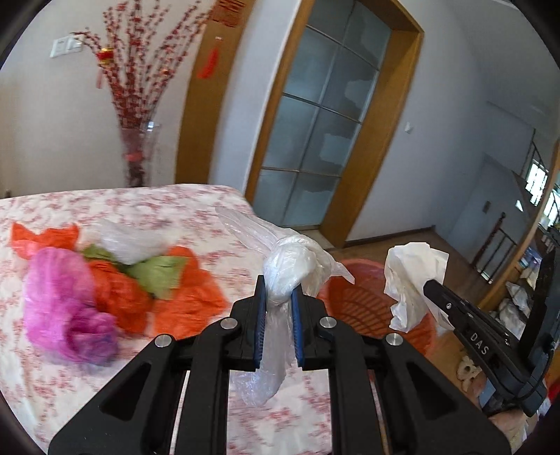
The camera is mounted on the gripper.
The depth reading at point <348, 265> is 441 millimeters.
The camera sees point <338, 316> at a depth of 535 millimeters.
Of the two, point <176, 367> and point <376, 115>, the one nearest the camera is point <176, 367>.
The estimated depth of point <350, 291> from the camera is 495 millimeters.
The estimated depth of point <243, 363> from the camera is 63 millimeters.
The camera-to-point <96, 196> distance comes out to 361 millimeters.
